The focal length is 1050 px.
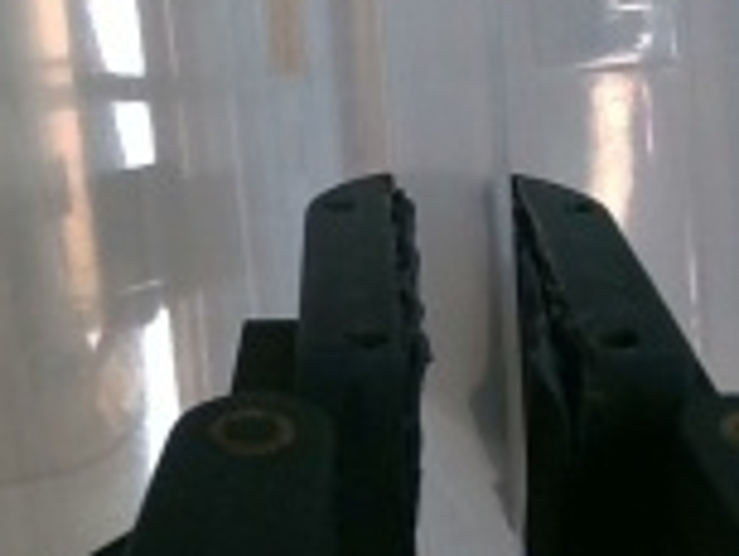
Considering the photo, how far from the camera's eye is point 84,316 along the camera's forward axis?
0.25 m

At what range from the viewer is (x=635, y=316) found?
8.4cm

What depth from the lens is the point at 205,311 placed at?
0.26 m

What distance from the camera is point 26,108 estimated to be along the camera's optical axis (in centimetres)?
24.7

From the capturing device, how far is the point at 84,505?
0.837ft

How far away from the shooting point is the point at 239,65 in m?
0.26

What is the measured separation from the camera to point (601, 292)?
87mm

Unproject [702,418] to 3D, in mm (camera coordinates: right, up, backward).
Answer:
(23, -10, -75)

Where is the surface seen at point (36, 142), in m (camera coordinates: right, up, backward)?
(-0.079, 0.033, -0.248)

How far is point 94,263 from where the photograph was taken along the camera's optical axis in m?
0.25

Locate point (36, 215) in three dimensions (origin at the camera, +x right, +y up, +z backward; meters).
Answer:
(-0.079, 0.015, -0.249)

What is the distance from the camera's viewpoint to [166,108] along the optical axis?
0.25 meters
